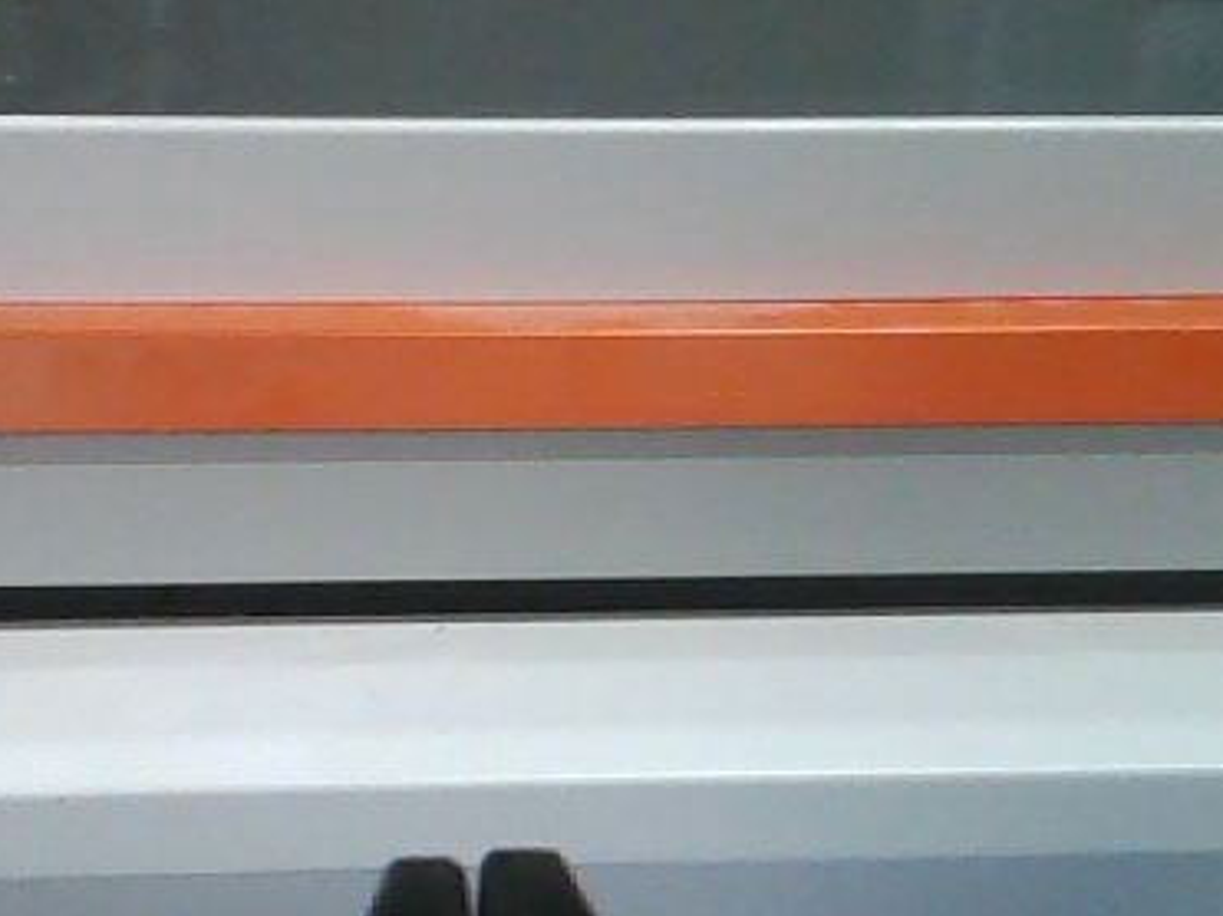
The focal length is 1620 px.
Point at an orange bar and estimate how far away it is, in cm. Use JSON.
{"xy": [1208, 357], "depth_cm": 32.9}
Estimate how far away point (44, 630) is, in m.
0.348
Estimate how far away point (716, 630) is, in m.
0.351
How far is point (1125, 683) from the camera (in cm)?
33.9
